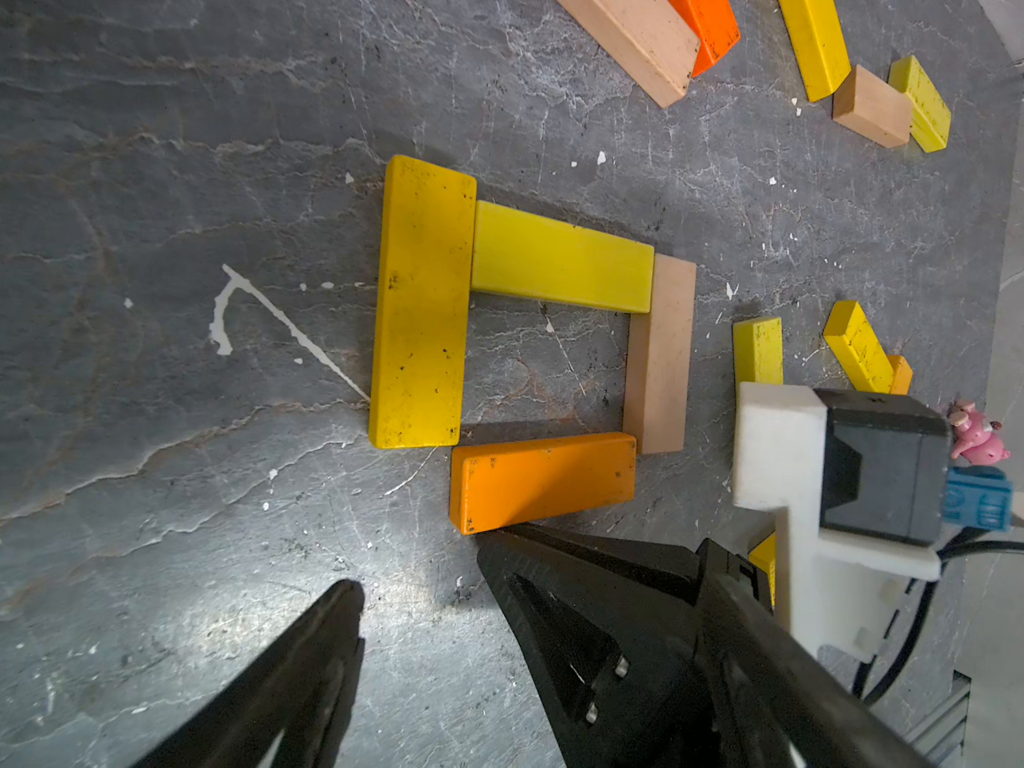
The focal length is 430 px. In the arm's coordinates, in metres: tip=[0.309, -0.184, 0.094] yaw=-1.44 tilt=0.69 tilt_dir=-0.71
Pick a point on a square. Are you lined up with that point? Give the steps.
Square: at (545, 481)
Going straight down, the gripper lands at: (422, 504)
Offset right in the image: about 0.045 m
Offset up in the image: about 0.005 m
Image right, in the arm's axes = (cos(yaw), sin(yaw)) = (cos(-1.44), sin(-1.44)) = (0.130, -0.991)
Image up, in the arm's axes = (-sin(yaw), cos(yaw)) = (0.991, 0.130)
Move = offset right * image right + offset up * image up = 0.045 * (0.130, -0.991) + 0.005 * (0.991, 0.130) = (0.011, -0.044) m
New position = tip + move = (0.309, -0.184) + (0.011, -0.044) = (0.320, -0.228) m
Length of the move = sqrt(0.011^2 + (-0.044)^2) = 0.045 m
Lined up (within 0.02 m)? 0.045 >= 0.02, so no
